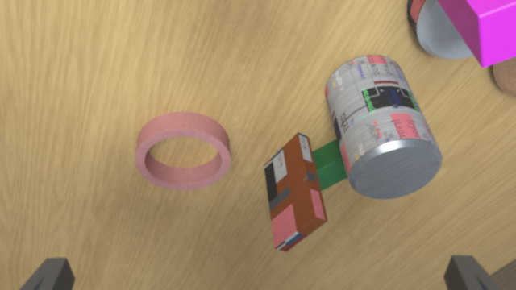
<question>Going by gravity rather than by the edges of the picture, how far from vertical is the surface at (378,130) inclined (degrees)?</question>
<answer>Approximately 0°</answer>
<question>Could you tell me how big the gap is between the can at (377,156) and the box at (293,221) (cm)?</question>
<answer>Approximately 4.5 cm</answer>
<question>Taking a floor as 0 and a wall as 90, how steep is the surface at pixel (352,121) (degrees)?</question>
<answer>Approximately 90°</answer>
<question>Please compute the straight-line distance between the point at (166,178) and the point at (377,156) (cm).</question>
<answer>Approximately 23.5 cm</answer>
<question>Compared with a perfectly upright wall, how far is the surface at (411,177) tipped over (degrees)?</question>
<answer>Approximately 90°</answer>
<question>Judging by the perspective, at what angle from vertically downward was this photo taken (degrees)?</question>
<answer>Approximately 48°</answer>
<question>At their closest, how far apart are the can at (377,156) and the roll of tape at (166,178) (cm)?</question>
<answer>Approximately 10.5 cm</answer>
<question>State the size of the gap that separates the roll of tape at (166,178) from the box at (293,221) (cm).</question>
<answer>Approximately 4.6 cm</answer>
